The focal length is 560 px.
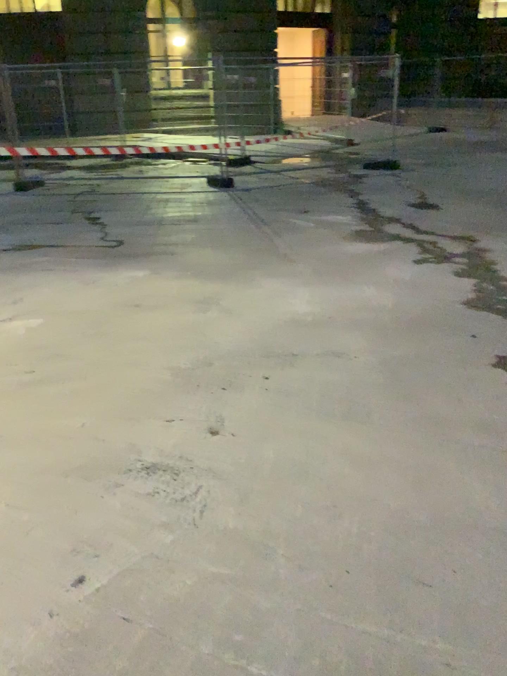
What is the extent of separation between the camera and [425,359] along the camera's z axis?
129 inches

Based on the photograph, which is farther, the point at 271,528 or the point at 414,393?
the point at 414,393

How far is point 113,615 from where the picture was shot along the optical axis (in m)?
1.67

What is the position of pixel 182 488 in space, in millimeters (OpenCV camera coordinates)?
(-276, 622, 2209)

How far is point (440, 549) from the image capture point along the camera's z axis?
1900mm

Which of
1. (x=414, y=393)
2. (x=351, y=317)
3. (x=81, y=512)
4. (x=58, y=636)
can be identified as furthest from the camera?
(x=351, y=317)

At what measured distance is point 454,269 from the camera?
15.8 ft

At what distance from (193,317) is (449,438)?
6.68ft

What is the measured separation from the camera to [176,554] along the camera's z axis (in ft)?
6.20

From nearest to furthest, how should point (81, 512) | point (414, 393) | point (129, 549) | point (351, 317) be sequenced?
point (129, 549) → point (81, 512) → point (414, 393) → point (351, 317)

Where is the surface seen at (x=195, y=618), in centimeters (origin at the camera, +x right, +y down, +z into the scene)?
(-17, 85, 166)

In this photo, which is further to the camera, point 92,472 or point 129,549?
point 92,472

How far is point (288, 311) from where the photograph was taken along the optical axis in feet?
13.2

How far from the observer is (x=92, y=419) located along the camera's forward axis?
270 centimetres

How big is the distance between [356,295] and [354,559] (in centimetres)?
268

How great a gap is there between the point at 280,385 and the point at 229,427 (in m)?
0.48

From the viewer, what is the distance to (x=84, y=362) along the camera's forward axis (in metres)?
3.32

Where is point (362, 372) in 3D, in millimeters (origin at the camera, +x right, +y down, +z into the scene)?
(610, 233, 3129)

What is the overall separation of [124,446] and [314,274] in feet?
9.10

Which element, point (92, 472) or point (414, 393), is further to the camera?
point (414, 393)

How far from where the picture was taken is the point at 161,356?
3.38 m

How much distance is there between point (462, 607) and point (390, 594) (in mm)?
209

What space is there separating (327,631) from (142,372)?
188 cm
